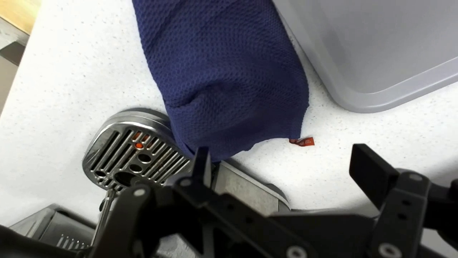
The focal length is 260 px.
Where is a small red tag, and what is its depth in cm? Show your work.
Pixel: (304, 141)
Endpoints: (291, 143), (314, 141)
Span in pixels = sqrt((314 - 291)**2 + (143 - 141)**2) = 23 px
Physical span ~ 3.2 cm
Depth = focal length * physical span / span in pixels = 260 * 3.2 / 23 = 36.2 cm
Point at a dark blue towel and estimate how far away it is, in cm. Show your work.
Pixel: (225, 79)
Endpoints: (157, 86), (292, 46)
Span in pixels = sqrt((292 - 157)**2 + (86 - 46)**2) = 141 px
Physical span ~ 14.8 cm
Depth = focal length * physical span / span in pixels = 260 * 14.8 / 141 = 27.3 cm
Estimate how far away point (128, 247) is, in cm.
8.1
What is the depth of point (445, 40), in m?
0.266
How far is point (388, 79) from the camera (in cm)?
30.0
